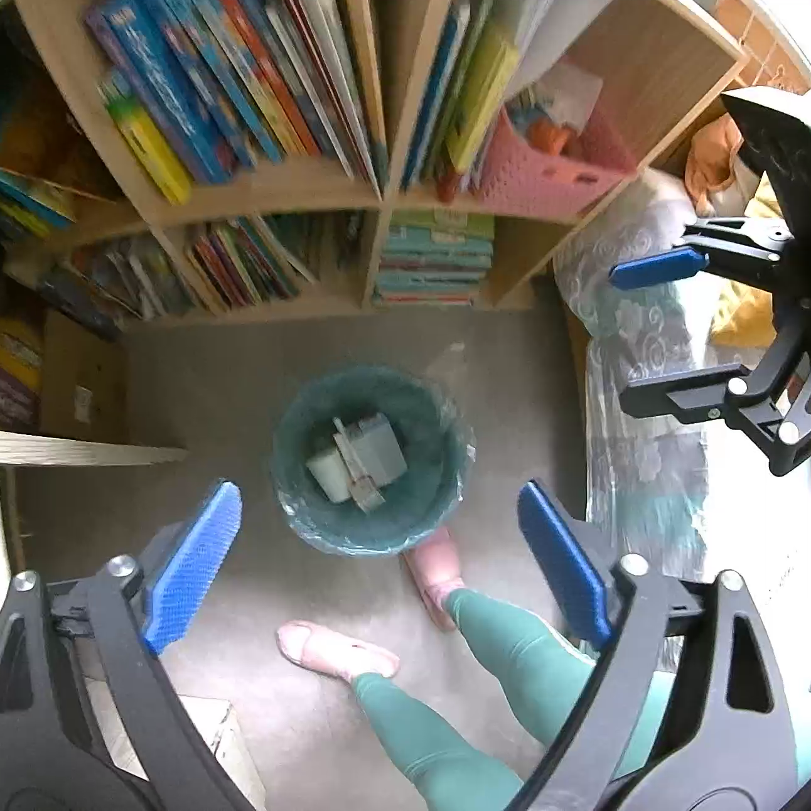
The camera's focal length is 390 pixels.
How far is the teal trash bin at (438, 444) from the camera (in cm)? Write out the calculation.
Physical span ≈ 23.7 cm
Opposite edges: (339, 553), (398, 372)
Span in the image = √((398 - 339)² + (553 - 372)²) = 190 px
Depth = focal length × physical span / span in the image = 390 × 23.7 / 190 = 48.6 cm
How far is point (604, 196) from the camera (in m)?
0.387
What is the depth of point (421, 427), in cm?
58.3
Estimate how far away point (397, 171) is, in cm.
36.0
